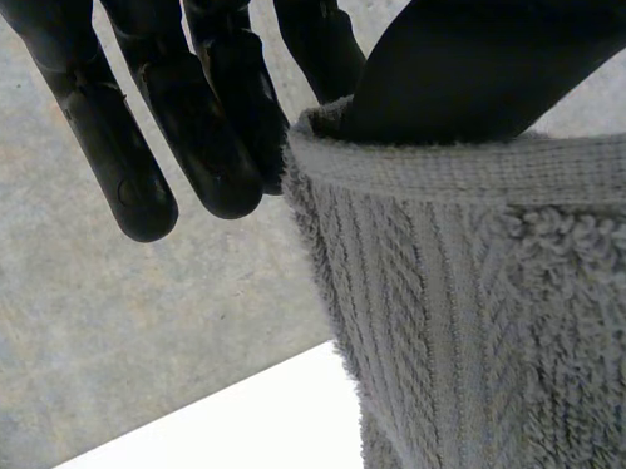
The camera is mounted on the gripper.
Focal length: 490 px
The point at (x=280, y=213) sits 70.8 cm from the camera.
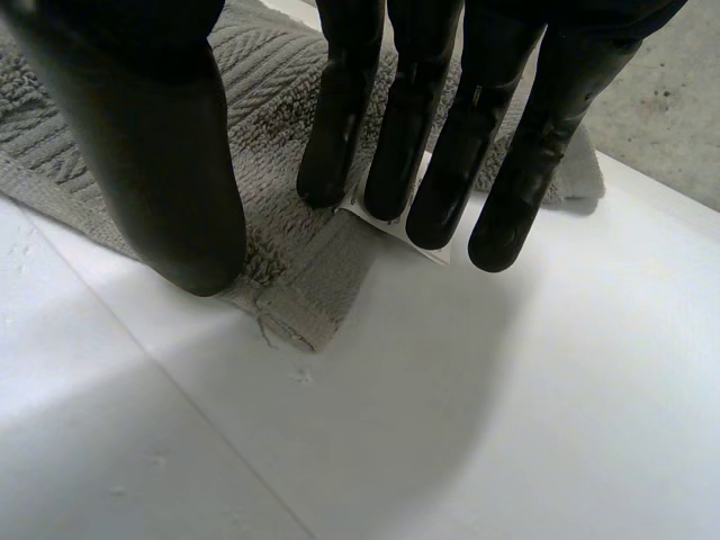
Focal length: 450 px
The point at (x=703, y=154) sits 45.1 cm from the camera.
